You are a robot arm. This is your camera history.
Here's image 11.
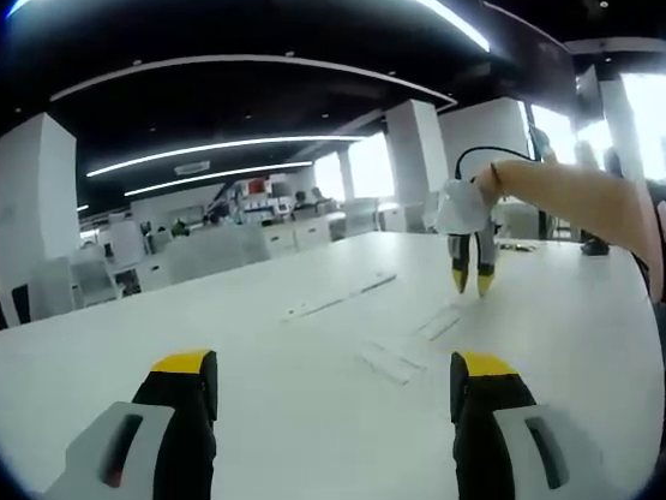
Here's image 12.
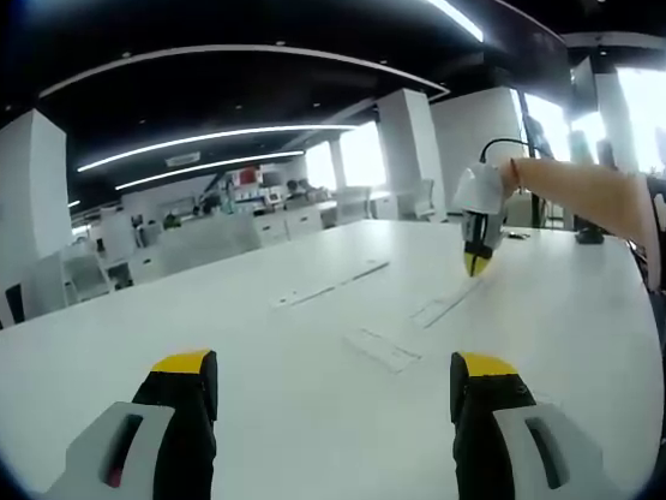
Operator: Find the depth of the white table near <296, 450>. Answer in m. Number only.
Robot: 0.159
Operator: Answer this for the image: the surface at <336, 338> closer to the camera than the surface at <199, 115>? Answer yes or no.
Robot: yes
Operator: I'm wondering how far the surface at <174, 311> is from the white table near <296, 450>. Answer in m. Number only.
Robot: 0.459
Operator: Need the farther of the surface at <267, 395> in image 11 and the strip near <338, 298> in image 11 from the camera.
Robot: strip near <338, 298> in image 11
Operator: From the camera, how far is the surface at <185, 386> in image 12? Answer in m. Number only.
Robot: 0.075
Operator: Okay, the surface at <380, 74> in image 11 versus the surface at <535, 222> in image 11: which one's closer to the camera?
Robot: surface at <535, 222> in image 11
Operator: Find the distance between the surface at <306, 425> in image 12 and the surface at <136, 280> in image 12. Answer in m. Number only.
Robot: 2.276
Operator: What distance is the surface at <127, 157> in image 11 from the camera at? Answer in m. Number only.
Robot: 3.122
